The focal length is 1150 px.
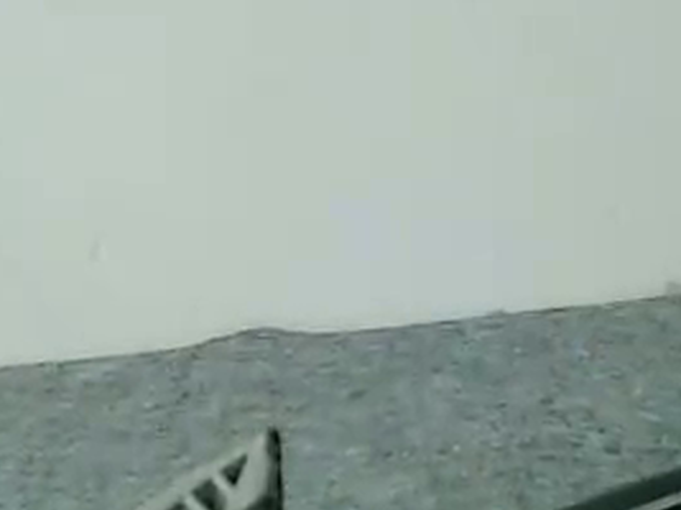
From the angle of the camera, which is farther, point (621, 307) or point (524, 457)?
point (621, 307)

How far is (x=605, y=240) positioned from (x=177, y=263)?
184mm

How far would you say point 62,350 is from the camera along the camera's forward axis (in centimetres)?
52.1

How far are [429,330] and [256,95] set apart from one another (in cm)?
12.7

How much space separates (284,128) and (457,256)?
9.2cm

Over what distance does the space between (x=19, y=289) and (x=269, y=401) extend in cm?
12.6

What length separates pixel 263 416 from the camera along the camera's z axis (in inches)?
17.95

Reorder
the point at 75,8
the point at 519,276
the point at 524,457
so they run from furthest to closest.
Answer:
the point at 519,276 → the point at 75,8 → the point at 524,457

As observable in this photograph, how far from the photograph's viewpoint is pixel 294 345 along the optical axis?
50.3 centimetres

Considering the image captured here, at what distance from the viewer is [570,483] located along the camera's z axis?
1.300 feet

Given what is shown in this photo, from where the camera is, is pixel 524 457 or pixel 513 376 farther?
pixel 513 376

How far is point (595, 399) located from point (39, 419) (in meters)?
0.223

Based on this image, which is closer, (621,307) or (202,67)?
(202,67)

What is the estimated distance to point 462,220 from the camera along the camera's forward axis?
0.486 m

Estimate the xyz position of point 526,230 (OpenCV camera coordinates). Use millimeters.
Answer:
(79, -10, 486)

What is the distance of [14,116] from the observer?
1.560ft

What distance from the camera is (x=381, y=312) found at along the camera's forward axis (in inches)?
19.92

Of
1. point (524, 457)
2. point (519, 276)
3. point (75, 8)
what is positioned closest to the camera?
point (524, 457)

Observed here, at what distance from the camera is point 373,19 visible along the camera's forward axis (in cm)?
45.0

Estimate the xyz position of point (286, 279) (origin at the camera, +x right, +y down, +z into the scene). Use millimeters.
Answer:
(-23, 11, 502)

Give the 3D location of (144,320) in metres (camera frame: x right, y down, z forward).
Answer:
(-0.086, 0.029, 0.513)

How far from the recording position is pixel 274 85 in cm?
46.4

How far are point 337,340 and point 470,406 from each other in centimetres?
8.1
